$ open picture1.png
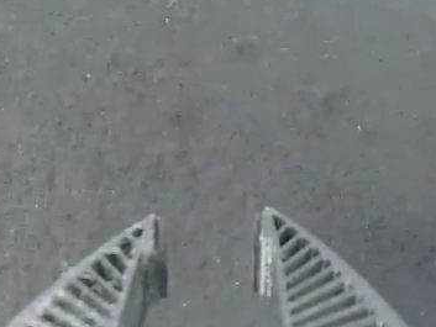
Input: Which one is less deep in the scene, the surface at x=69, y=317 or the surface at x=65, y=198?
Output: The surface at x=69, y=317
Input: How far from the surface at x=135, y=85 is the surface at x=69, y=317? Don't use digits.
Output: Seventeen centimetres
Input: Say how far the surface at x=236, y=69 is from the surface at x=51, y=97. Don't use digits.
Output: Nine centimetres
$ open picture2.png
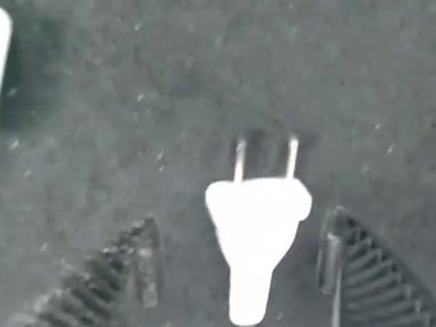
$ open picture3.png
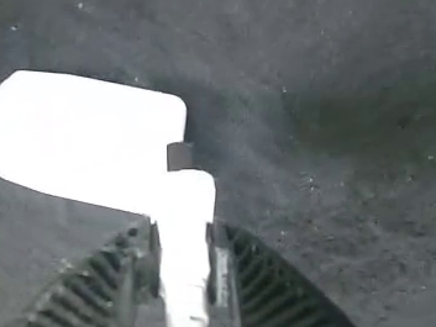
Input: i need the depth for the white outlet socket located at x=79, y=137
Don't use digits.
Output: Fifteen centimetres
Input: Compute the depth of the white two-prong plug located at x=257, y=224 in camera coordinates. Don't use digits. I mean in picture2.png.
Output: Fourteen centimetres
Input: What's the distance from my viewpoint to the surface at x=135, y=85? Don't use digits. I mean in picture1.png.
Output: Twenty-five centimetres
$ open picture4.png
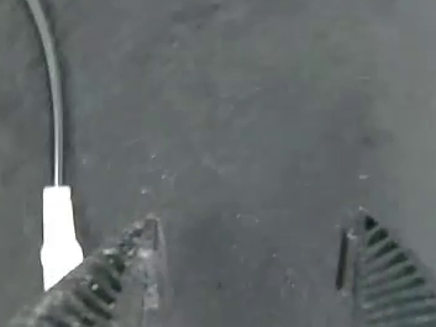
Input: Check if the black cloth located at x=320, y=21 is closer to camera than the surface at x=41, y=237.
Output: No
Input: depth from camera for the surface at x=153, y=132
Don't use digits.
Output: Seventeen centimetres
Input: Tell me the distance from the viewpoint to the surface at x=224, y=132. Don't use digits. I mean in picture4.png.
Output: Eighteen centimetres
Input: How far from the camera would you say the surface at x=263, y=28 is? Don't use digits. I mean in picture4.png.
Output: Eighteen centimetres
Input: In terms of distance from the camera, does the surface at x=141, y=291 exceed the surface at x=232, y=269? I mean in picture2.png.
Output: No
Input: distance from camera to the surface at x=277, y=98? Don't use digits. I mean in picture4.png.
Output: Nineteen centimetres
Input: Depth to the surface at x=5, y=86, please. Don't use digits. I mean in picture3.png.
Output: Fifteen centimetres
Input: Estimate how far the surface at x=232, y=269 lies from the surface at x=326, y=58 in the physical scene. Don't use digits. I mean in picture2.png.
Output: Six centimetres
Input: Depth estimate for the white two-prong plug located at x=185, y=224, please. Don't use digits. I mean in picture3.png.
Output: Thirteen centimetres
